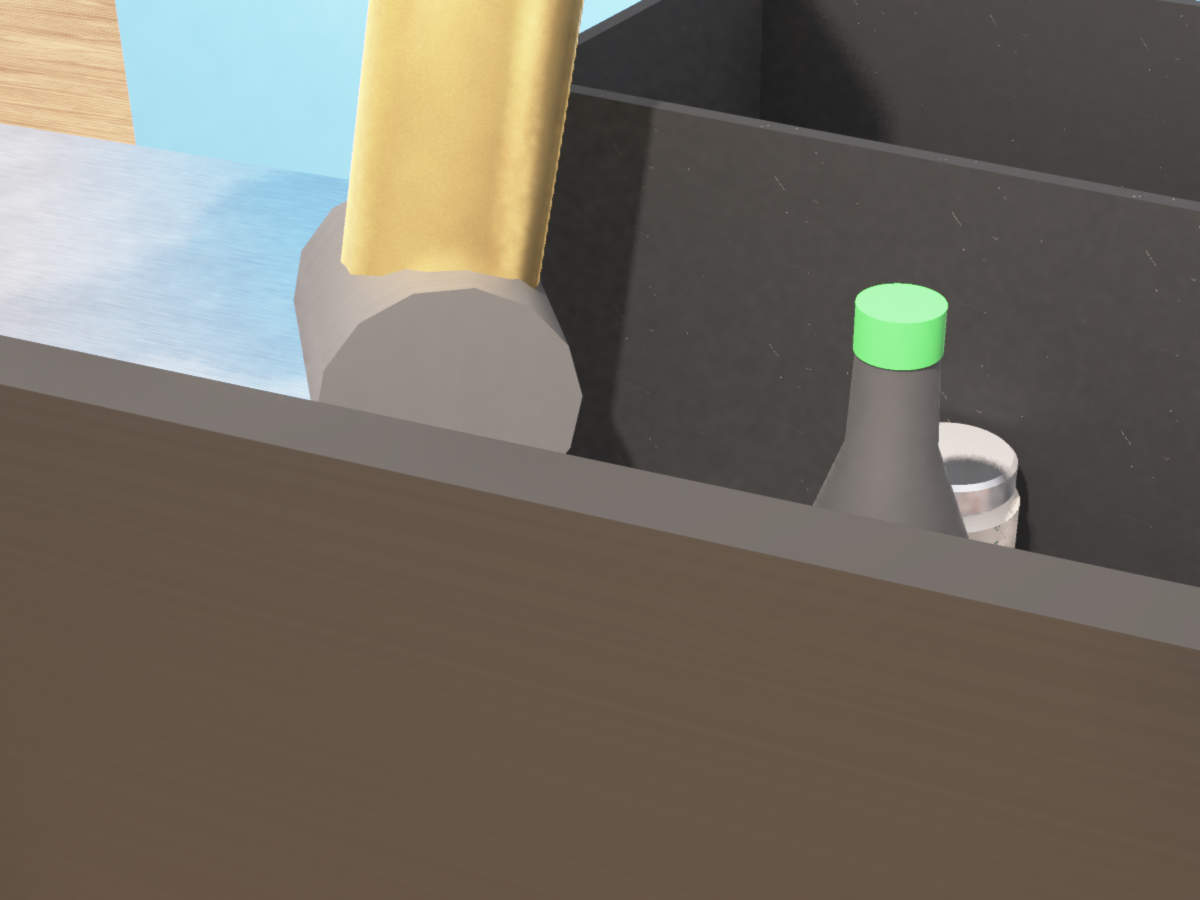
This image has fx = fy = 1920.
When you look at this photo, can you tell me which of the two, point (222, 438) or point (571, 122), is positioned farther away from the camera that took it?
point (571, 122)
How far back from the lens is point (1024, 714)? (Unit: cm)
36.0 cm
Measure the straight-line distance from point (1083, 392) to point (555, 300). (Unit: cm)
25.4 cm
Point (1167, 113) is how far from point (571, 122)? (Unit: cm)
32.3 cm
